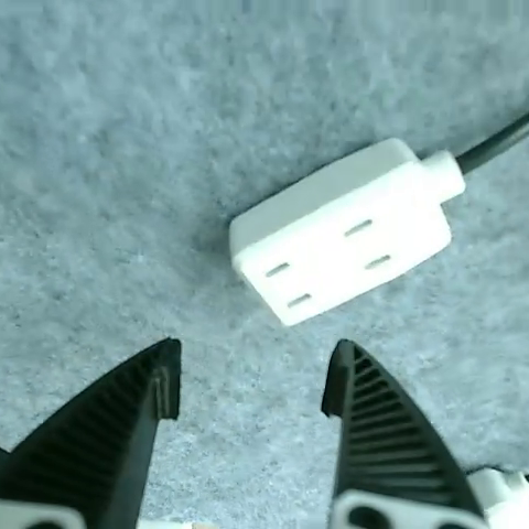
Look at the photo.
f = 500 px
The span of the white rectangular outlet socket along its longest direction is 5.9 cm.
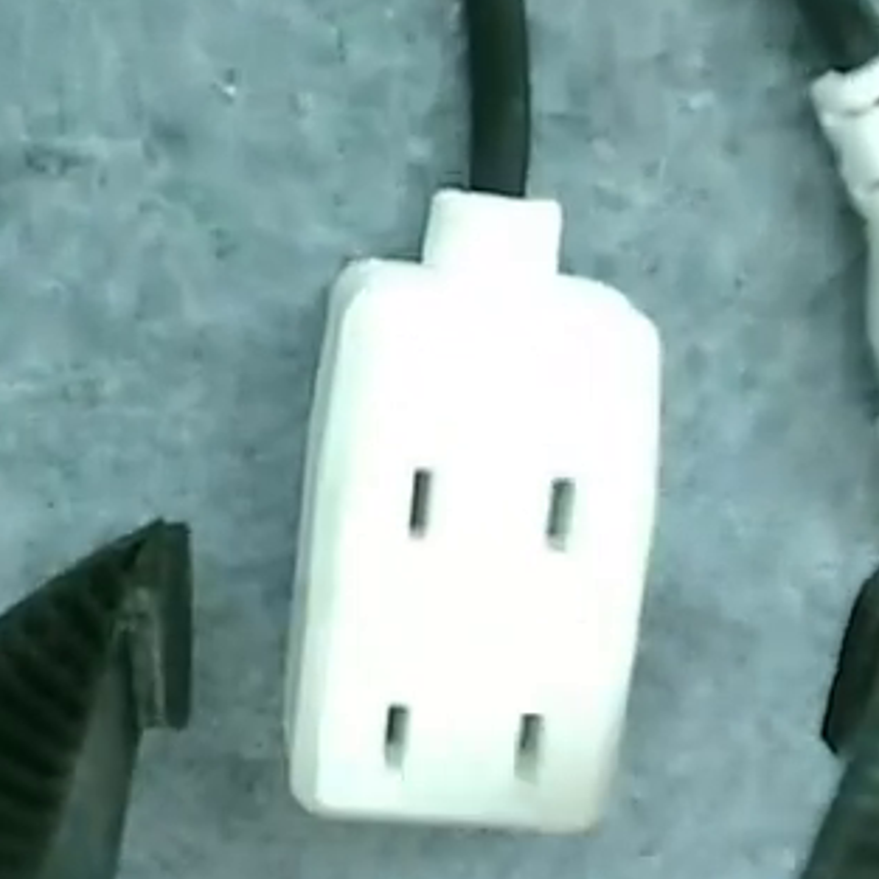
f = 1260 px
The span of the outlet socket along its longest direction is 5.9 cm.
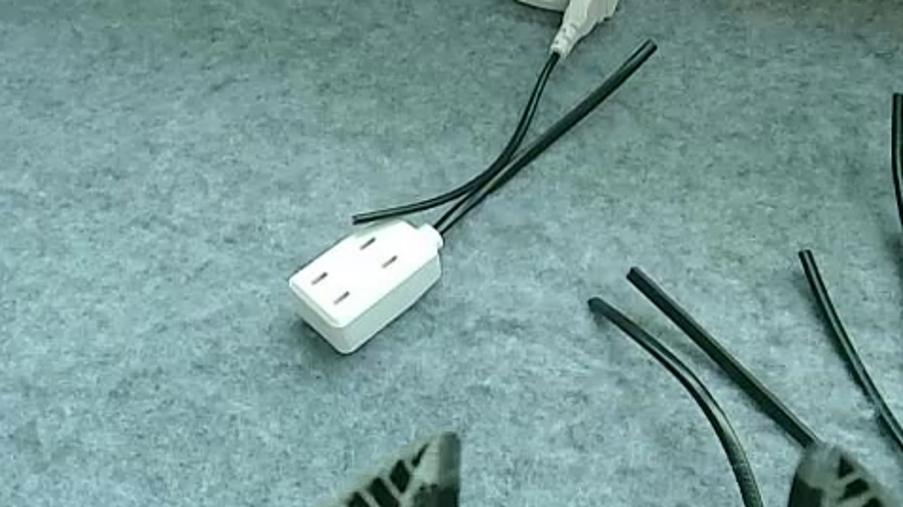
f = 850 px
The span of the white outlet socket along its longest direction is 5.6 cm.
